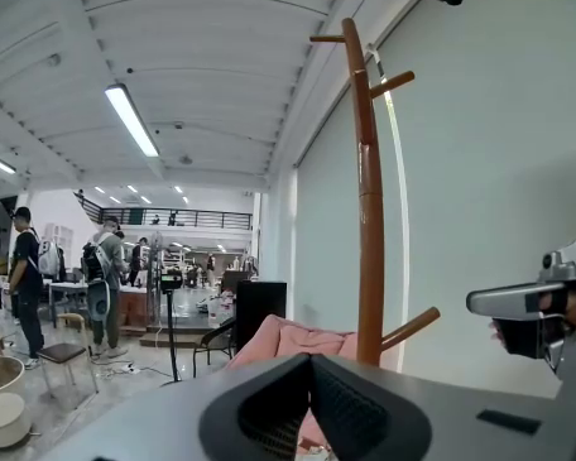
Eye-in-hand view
**Question:** From the camera's point of view, which is nearer: the spot at pixel (446, 113) or the spot at pixel (303, 174)? Use a full sentence.
**Answer:** Between the spot at pixel (446, 113) and the spot at pixel (303, 174), the one closer to the camera is the spot at pixel (446, 113).

**Question:** Less than 3 meters between the lens and the spot at pixel (193, 126)? Write 1 for yes and 0 for no.
**Answer:** 1

**Question:** How far is it from the spot at pixel (154, 133) over to the spot at pixel (193, 126), in metres? Use a full sentence.
**Answer:** Taking depth into account, the spot at pixel (154, 133) and the spot at pixel (193, 126) are 0.50 meters apart.

**Question:** What's the straight distance from the spot at pixel (241, 359) over to the spot at pixel (356, 253), in metres? Use a full sentence.
**Answer:** The distance of the spot at pixel (241, 359) from the spot at pixel (356, 253) is about 0.83 meters.

**Question:** For the log: distance between the spot at pixel (303, 174) and the spot at pixel (140, 331), in metres? Use a full sentence.
**Answer:** From the spot at pixel (303, 174) to the spot at pixel (140, 331) it is 2.82 meters.

**Question:** Please report the distance between the lens and the spot at pixel (154, 133). Measure in metres. Use a full sentence.
**Answer:** The camera sees the spot at pixel (154, 133) at a depth of 1.95 meters.

